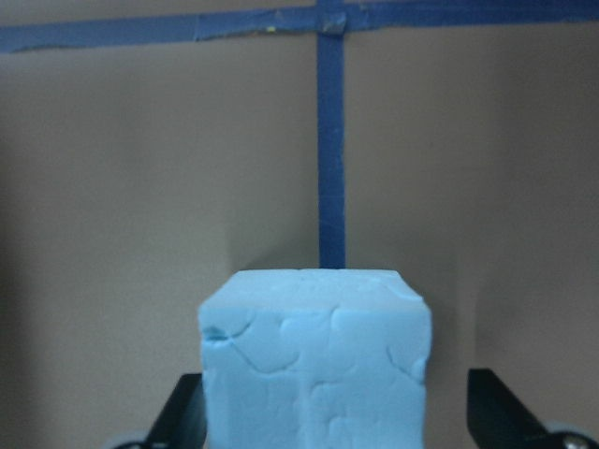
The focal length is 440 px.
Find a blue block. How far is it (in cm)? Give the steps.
Location: (314, 354)
Opposite edges: (202, 359), (426, 359)
Span in pixels = 426 − 202 = 224 px
Real span ≈ 5.7 cm
Depth = focal length × real span ÷ span in pixels = 440 × 5.7 ÷ 224 = 11.2 cm
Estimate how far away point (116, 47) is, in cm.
16.6
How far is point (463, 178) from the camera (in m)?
0.16
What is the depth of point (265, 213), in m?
0.17
